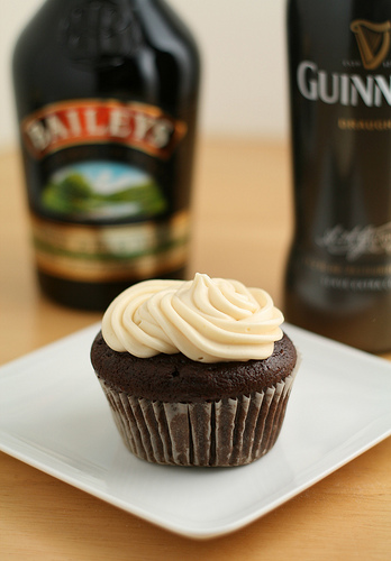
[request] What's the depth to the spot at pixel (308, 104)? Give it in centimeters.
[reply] ~51.5cm.
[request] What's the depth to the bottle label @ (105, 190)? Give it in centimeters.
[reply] ~56.6cm.
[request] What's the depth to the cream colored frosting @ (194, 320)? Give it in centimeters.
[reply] ~43.2cm.
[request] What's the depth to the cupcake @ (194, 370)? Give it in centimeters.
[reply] ~43.0cm.
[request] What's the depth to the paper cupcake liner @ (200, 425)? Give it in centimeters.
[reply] ~43.6cm.
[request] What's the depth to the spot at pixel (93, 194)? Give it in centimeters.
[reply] ~56.8cm.
